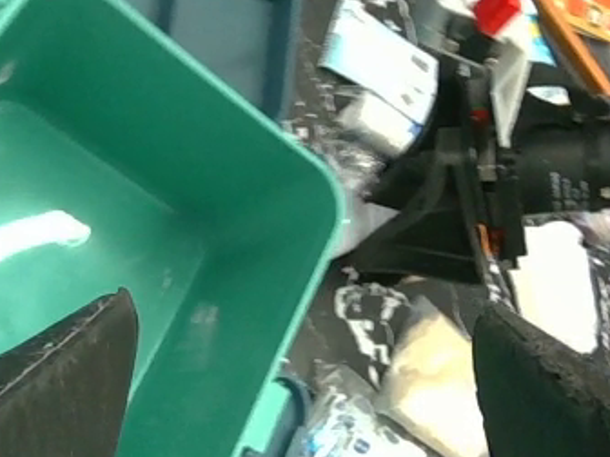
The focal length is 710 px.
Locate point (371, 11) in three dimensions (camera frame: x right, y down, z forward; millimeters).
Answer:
(49, -159, 521)

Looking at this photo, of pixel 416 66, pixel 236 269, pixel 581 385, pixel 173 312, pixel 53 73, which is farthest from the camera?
pixel 416 66

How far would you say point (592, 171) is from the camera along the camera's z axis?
336mm

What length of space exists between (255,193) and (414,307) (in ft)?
0.603

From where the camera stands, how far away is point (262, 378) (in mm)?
285

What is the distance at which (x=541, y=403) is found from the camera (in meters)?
0.103

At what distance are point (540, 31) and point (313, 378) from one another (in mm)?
381

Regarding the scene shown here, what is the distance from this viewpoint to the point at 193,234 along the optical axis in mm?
405

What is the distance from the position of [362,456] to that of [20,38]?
291 millimetres

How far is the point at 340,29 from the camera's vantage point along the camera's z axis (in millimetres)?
493

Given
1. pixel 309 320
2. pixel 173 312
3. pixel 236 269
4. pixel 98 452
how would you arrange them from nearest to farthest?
1. pixel 98 452
2. pixel 236 269
3. pixel 173 312
4. pixel 309 320

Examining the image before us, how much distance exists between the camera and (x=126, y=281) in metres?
0.379

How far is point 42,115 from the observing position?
14.42 inches

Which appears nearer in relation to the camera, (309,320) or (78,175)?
(78,175)

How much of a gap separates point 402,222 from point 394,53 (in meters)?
0.186

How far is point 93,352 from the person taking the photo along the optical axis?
12.3 cm

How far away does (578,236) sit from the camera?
0.601 metres

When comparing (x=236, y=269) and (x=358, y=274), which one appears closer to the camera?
(x=236, y=269)

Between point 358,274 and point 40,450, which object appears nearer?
point 40,450

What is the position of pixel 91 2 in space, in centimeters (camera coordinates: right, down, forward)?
(-8.3, -8.8, 27.6)

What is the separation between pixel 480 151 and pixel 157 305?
18.8 centimetres

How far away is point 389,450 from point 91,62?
285mm

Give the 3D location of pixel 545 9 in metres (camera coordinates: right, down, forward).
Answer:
(0.207, -0.188, 0.608)
